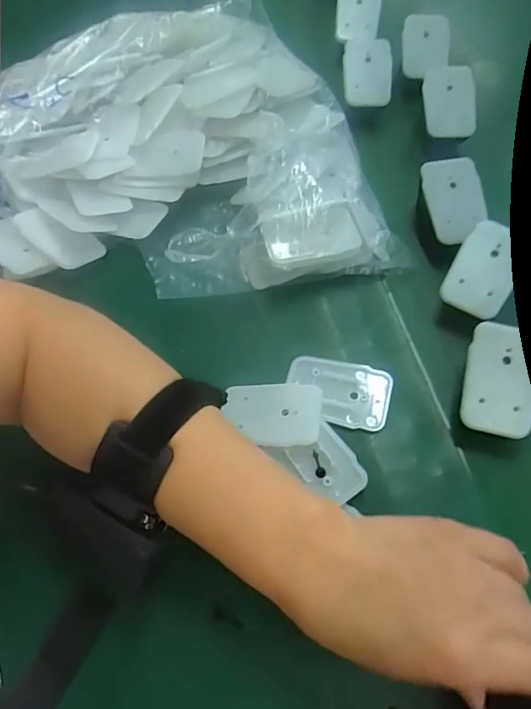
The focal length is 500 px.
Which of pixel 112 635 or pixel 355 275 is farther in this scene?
pixel 355 275

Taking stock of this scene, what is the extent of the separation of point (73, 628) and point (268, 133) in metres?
0.367

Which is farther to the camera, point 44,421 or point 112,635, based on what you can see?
point 112,635

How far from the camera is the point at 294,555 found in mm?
223

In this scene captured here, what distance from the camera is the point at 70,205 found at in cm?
40.4

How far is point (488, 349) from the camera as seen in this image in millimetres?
314

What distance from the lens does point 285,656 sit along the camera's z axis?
0.282 meters

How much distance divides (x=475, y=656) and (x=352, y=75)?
0.443 m

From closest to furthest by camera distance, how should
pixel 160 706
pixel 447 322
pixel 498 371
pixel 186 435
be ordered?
pixel 186 435, pixel 160 706, pixel 498 371, pixel 447 322

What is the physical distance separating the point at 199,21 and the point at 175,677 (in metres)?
0.510

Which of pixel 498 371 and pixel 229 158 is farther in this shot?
pixel 229 158

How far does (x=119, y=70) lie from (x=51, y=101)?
70 millimetres

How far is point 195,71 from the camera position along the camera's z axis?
0.428 m

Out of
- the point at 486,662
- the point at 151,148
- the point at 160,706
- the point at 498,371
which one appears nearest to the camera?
the point at 486,662

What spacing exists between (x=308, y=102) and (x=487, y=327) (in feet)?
0.796

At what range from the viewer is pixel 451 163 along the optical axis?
14.86 inches

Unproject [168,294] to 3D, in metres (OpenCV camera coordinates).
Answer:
(-0.075, -0.046, 0.388)

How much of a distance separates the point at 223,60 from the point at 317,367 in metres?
0.282

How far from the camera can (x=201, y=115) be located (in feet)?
1.343

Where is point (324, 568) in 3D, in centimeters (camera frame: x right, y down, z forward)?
(2.6, 9.4, 22.0)

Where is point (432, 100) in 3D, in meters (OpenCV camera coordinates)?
(0.144, -0.219, 0.431)

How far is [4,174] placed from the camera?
1.257ft

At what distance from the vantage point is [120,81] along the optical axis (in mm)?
426
